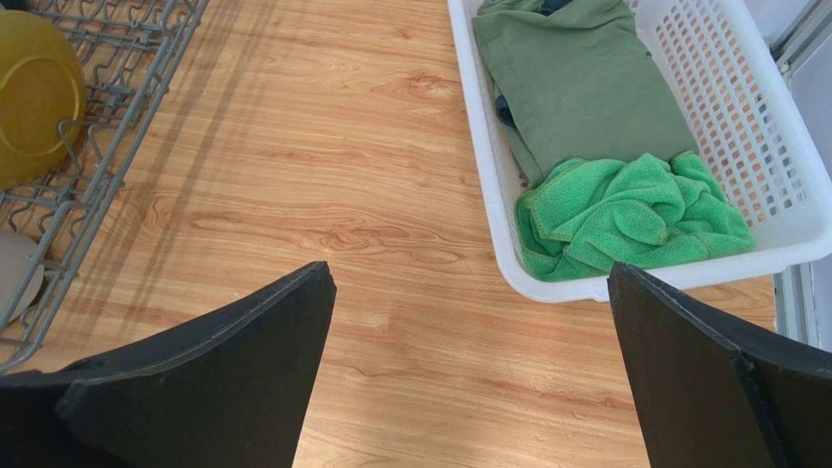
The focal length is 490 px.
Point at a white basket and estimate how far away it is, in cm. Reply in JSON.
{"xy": [698, 31], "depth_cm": 47.9}
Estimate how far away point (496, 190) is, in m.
0.358
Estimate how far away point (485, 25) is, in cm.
48.4
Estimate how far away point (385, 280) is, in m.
0.439
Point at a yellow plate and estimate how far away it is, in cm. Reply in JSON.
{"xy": [41, 72], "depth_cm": 40.9}
